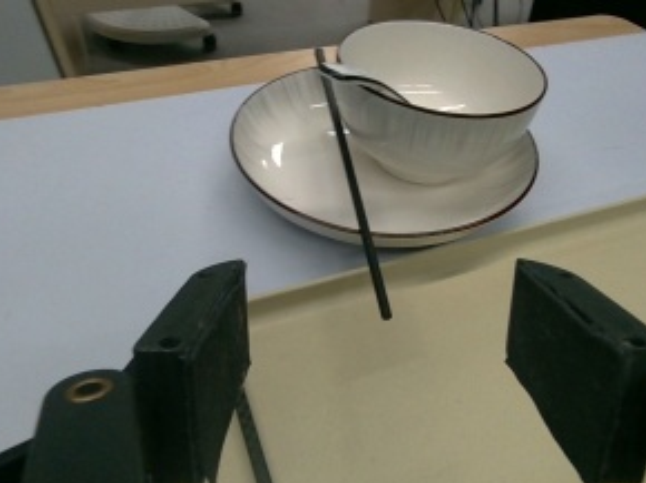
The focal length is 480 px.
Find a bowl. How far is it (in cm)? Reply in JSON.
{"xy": [468, 81], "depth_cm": 29.8}
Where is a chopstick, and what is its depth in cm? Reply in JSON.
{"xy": [373, 268], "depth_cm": 20.5}
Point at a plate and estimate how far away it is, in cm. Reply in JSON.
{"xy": [286, 150], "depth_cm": 30.8}
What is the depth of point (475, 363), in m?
0.214
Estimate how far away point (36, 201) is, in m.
0.279
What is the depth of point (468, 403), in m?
0.201
